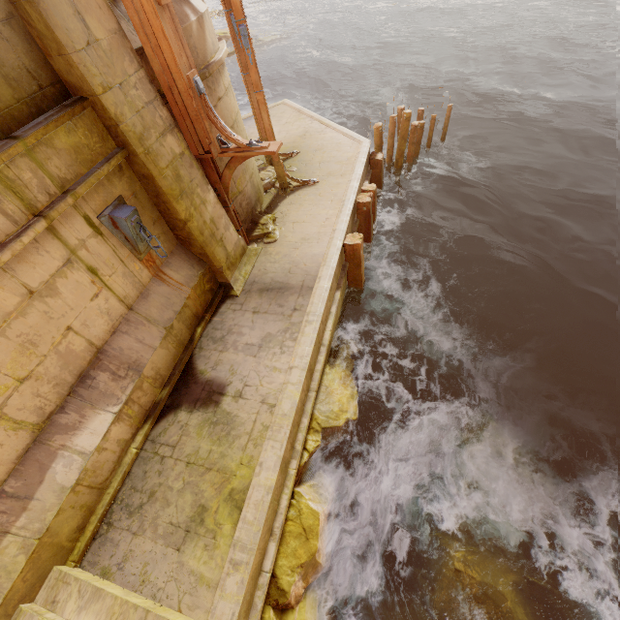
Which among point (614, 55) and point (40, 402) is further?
point (614, 55)

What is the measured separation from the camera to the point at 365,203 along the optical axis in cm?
826

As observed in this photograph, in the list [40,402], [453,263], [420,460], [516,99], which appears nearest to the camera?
[40,402]

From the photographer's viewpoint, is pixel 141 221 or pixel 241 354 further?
pixel 241 354

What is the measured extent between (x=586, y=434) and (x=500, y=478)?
7.61ft

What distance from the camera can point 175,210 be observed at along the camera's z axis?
5.43 m

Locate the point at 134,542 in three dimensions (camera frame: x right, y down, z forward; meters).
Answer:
(-2.40, 3.18, 4.23)

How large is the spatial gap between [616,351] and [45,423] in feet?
35.8

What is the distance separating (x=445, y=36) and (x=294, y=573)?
31.7 m

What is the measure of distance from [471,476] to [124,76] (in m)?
8.45

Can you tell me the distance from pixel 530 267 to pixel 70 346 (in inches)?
426

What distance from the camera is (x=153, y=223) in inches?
216

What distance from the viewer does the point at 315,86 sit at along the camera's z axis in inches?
821

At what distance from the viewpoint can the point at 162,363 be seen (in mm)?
5445

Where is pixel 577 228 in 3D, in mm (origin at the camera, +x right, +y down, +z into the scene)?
(8202, -2507, 9492)

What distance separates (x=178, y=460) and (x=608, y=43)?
28.3 m

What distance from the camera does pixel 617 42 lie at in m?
17.1

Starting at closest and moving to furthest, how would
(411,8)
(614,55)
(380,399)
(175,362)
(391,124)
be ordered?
(175,362), (380,399), (391,124), (614,55), (411,8)

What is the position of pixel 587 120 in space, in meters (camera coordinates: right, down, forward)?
(11.60, -7.91, 12.95)

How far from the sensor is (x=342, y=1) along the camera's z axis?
3697 cm

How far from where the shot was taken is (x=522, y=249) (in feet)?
30.7

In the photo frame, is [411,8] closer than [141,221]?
No

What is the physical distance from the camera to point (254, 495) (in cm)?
430
